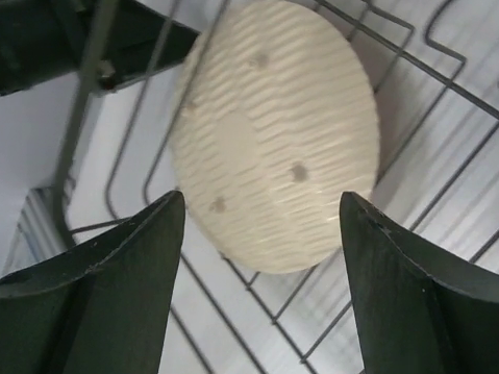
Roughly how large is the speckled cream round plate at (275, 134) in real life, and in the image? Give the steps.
Actual size: about 16.8 cm
Edge pixels: (233, 260), (327, 22)
Apparent size = sqrt((327 - 233)^2 + (260 - 22)^2) = 256 px
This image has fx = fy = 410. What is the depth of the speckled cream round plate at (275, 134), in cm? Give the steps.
Depth = focal length * actual size / apparent size = 410 * 16.8 / 256 = 26.9 cm
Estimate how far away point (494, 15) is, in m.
0.201
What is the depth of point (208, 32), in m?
0.284
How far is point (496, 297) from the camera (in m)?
0.057
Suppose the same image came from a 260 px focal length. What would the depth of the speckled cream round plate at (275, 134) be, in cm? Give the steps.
Depth = focal length * actual size / apparent size = 260 * 16.8 / 256 = 17.1 cm
